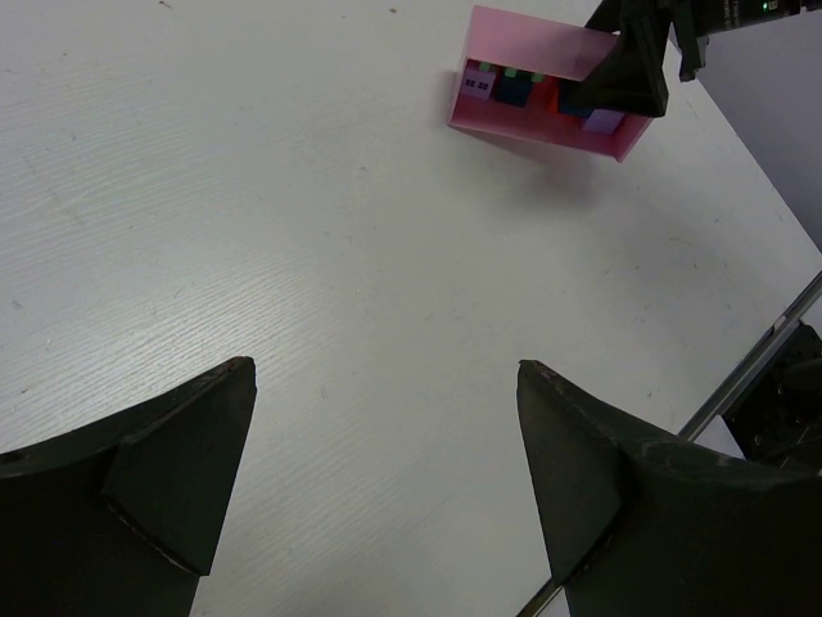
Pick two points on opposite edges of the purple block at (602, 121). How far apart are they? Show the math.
Physical span ≈ 3.0 cm
Endpoints: (586, 119), (620, 124)
Span in pixels = √((620 − 586)² + (124 − 119)²) = 34 px
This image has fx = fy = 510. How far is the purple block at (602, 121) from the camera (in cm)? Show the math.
Distance = focal length × physical span / span in pixels = 510 × 3.0 / 34 = 45.0 cm
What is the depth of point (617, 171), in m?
0.54
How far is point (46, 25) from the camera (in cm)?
35.0
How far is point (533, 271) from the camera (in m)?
0.45
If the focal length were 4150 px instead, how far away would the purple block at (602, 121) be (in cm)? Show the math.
Distance = focal length × physical span / span in pixels = 4150 × 3.0 / 34 = 366.2 cm
